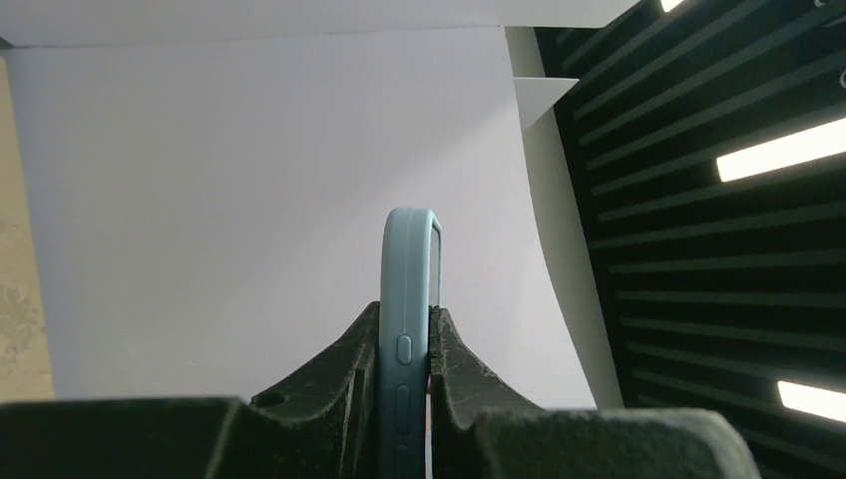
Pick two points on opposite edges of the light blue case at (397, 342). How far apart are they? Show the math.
Real size ≈ 1.2 cm
Edge pixels: (379, 342), (427, 344)
Apparent size = √((427 - 379)² + (344 - 342)²) = 48 px
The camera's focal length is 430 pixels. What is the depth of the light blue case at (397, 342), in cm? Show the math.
Distance = focal length · real size / apparent size = 430 · 1.2 / 48 = 10.8 cm
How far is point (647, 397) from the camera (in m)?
2.47
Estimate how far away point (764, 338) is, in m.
1.88
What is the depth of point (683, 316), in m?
2.20
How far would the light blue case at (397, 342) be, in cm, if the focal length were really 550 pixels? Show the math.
Distance = focal length · real size / apparent size = 550 · 1.2 / 48 = 13.8 cm
